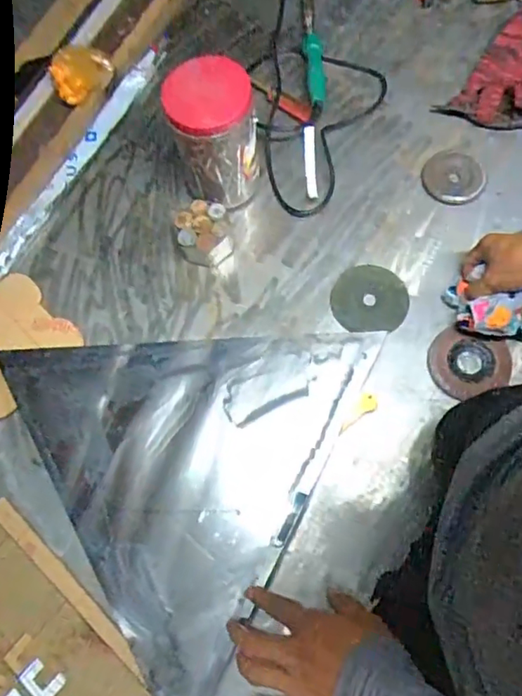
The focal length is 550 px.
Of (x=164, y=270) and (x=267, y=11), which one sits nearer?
(x=164, y=270)

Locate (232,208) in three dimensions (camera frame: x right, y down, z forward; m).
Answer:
(-0.039, -0.192, 0.757)

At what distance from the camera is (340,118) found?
0.802 m

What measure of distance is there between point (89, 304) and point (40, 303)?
6.3 cm

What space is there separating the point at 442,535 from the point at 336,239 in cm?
40.2

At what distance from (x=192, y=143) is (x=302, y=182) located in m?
0.176

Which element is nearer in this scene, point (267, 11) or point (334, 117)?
point (334, 117)

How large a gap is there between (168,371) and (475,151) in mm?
525

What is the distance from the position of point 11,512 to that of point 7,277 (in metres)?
0.303

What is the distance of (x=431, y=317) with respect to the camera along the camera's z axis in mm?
694

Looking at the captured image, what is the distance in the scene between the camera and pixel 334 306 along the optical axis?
27.65 inches

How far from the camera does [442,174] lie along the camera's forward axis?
755 mm

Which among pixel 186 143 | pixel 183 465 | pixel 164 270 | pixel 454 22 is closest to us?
pixel 183 465

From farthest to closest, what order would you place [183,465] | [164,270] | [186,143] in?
[164,270], [186,143], [183,465]

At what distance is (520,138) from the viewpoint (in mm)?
759

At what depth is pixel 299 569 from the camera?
0.604 metres

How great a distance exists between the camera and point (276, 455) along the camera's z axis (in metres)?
0.586

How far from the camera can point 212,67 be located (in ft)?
2.049

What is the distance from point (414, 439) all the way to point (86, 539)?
382mm

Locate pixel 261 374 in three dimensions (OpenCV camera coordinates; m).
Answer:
(0.001, 0.030, 0.612)

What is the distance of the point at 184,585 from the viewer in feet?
1.800

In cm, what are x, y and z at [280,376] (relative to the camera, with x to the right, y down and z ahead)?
(2.2, 3.1, 61.1)

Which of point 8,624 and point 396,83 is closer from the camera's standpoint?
point 8,624
